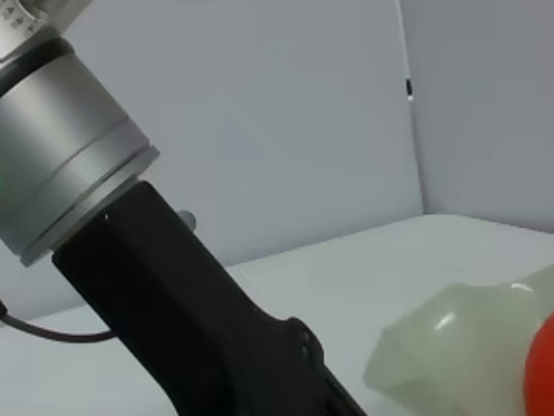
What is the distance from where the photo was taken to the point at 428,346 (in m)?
0.531

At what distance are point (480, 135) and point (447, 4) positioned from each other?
0.338 feet

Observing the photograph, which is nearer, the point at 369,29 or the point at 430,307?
the point at 430,307

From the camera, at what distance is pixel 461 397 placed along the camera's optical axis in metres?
0.523

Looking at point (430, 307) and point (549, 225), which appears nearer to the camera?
point (430, 307)

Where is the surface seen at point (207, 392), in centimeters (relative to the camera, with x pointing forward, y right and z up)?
(34.1, -2.0, -5.5)

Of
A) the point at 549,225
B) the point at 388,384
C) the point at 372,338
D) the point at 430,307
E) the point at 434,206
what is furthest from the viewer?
the point at 434,206

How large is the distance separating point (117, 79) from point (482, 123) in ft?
0.920

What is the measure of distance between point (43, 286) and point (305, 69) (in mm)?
270

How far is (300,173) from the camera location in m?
0.947

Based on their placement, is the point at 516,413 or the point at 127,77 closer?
the point at 516,413

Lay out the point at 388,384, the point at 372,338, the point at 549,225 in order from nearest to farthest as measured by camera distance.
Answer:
the point at 388,384
the point at 372,338
the point at 549,225

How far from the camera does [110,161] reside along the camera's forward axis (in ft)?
1.127

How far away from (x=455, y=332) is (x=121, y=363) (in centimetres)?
25.7

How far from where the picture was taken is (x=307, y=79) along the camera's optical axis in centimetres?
93.8

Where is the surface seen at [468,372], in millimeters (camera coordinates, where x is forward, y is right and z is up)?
(535, 88, -76)

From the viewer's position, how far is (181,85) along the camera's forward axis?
891 mm

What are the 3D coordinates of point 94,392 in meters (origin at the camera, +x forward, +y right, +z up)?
(0.675, -0.107, -0.108)

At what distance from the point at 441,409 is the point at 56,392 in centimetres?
31.5

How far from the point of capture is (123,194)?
348mm

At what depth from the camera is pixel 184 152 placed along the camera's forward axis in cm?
90.1

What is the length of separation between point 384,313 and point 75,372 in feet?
0.649

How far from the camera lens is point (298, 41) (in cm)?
92.9
